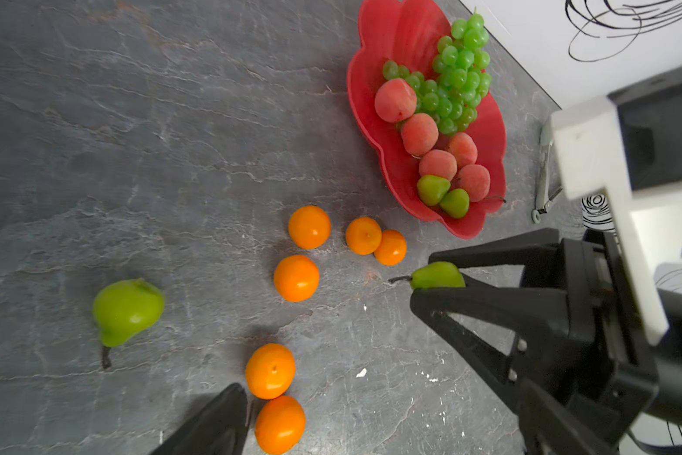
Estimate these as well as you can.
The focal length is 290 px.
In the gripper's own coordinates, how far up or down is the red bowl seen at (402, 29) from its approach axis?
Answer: Up by 126 millimeters.
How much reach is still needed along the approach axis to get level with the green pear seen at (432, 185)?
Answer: 236 millimeters.
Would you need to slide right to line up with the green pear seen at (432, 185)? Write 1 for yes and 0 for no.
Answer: 1
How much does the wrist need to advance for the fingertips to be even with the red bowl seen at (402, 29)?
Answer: 329 millimeters.
